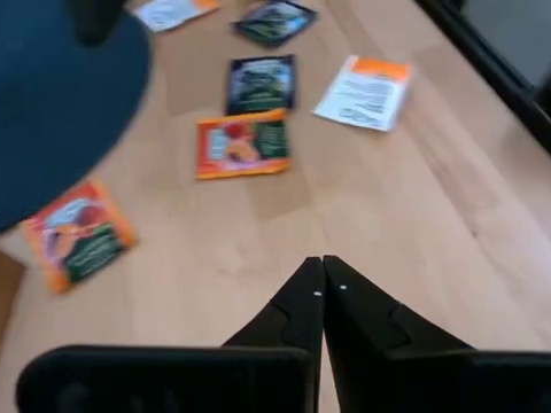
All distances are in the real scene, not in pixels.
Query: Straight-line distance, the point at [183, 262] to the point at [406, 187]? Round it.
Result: approx 17 centimeters
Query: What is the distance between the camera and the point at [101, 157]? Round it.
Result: Maybe 32 centimeters.
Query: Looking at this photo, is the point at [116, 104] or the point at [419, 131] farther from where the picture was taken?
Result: The point at [116, 104] is the farther one.
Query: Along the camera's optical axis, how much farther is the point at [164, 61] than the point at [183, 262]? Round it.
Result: 12 centimeters, approximately.
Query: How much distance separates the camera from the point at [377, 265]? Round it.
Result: 25 centimeters.
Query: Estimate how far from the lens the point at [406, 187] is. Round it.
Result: Roughly 28 centimeters from the viewpoint.
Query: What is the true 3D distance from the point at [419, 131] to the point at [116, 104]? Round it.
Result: Best guess: 27 centimeters.
